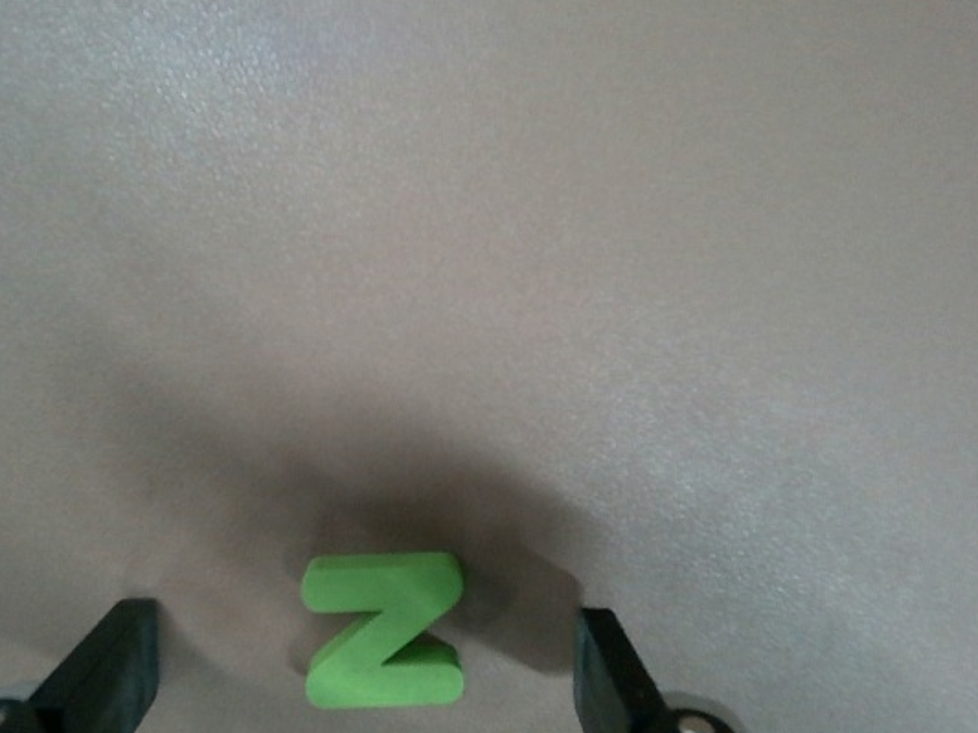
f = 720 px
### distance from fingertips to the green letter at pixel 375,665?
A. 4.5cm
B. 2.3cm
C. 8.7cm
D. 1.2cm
B.

